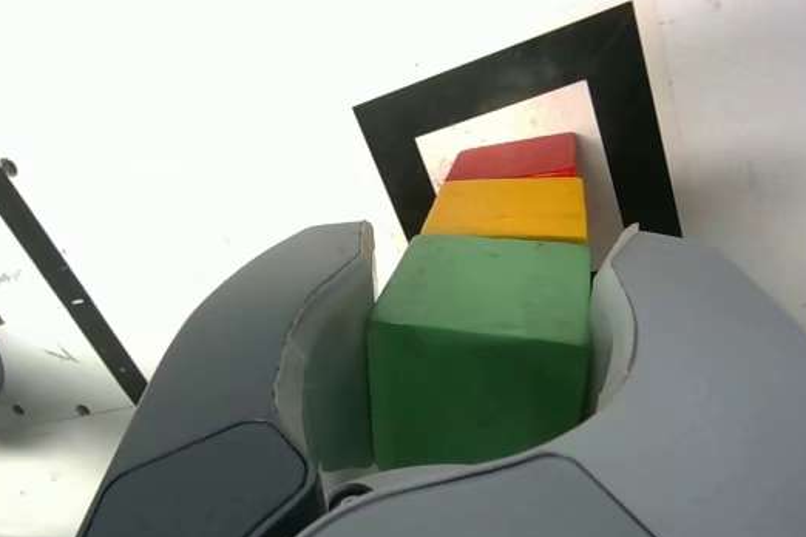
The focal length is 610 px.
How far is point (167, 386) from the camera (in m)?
0.082
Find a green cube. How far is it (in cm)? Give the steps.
Position in the image: (479, 341)
Edge pixels: (369, 351), (589, 351)
Size in pixels = 589 - 369 = 220 px
Real size ≈ 3.8 cm
Distance from the camera = focal length × real size / size in pixels = 610 × 3.8 / 220 = 10.5 cm
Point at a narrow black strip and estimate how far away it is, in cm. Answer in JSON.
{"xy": [23, 222], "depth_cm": 29.1}
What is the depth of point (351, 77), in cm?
21.6
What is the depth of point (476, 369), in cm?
10.5
